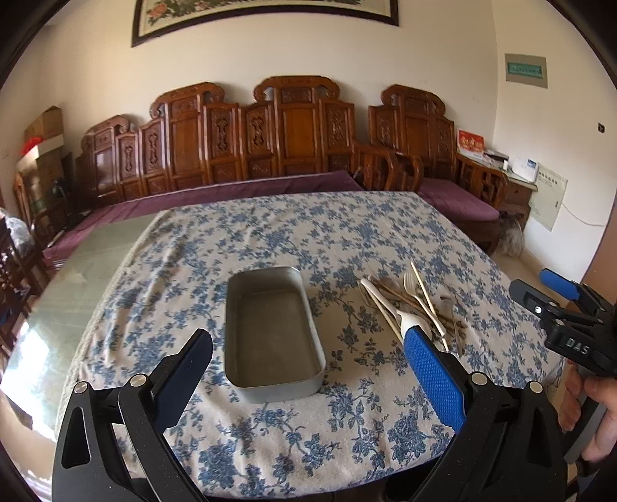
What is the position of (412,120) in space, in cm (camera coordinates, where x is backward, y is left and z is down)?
(-128.9, -71.2, -96.5)

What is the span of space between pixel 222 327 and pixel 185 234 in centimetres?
36.6

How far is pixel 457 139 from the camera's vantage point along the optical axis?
1357 millimetres

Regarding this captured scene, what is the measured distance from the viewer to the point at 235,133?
1227mm

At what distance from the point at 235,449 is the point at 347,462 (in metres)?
0.132

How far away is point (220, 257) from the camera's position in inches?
20.30

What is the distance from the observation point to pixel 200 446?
0.672 feet

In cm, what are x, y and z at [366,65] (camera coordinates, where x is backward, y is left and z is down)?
(-110.9, -37.7, -128.4)

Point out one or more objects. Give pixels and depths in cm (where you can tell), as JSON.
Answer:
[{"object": "table", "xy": [77, 277]}, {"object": "floral tablecloth", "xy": [309, 239], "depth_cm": 57.6}, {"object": "grey metal tray", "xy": [272, 331], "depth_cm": 35.9}]

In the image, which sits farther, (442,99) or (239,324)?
(442,99)

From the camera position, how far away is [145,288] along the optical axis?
43.0 cm

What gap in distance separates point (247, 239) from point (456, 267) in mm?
516

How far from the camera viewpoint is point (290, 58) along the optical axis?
3.478ft

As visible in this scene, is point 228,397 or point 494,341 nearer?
point 228,397

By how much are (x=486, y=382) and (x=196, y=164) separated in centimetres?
156.7

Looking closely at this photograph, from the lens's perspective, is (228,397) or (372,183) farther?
(372,183)

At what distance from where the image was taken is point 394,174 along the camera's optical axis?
0.887 meters

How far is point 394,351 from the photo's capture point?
1.065 ft
